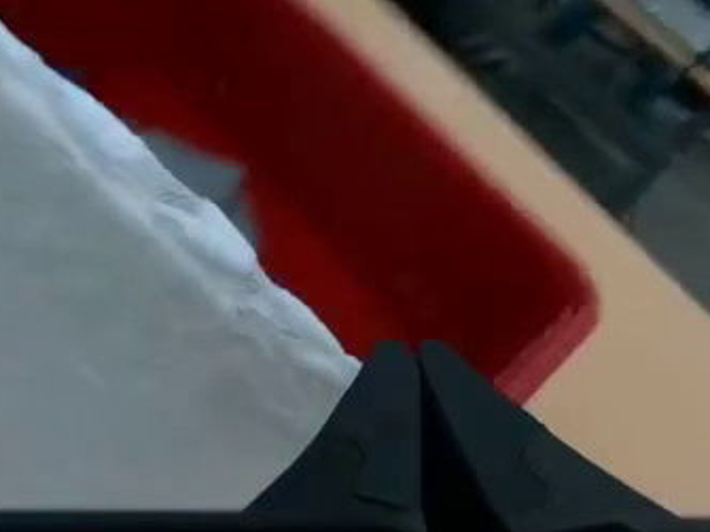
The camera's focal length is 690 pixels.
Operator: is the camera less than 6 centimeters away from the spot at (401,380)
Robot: No
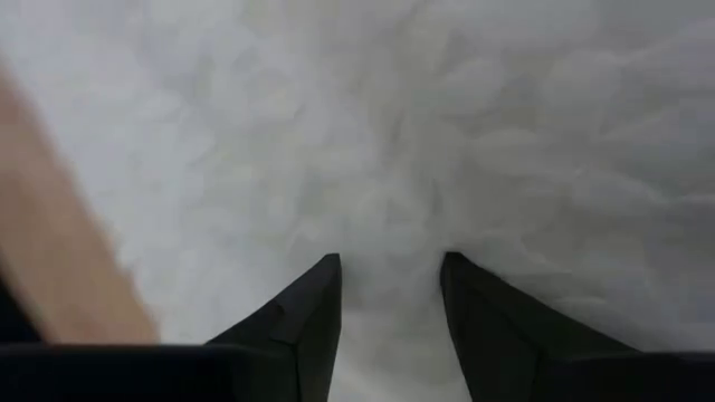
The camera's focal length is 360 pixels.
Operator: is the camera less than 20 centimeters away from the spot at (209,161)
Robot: Yes
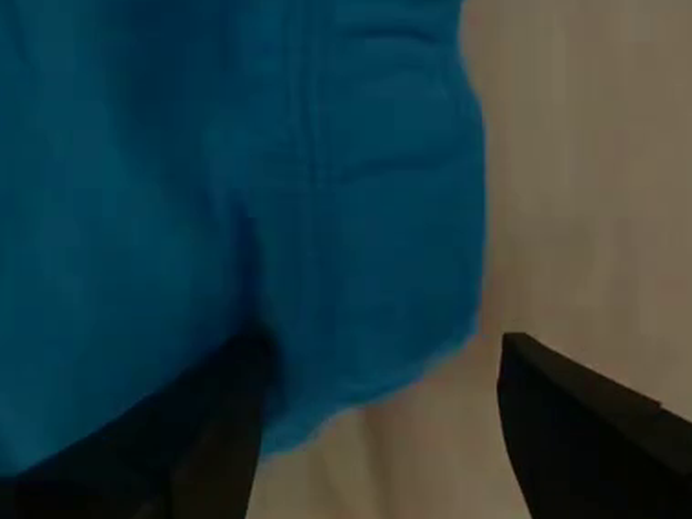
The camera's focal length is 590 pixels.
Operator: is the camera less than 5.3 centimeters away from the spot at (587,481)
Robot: No
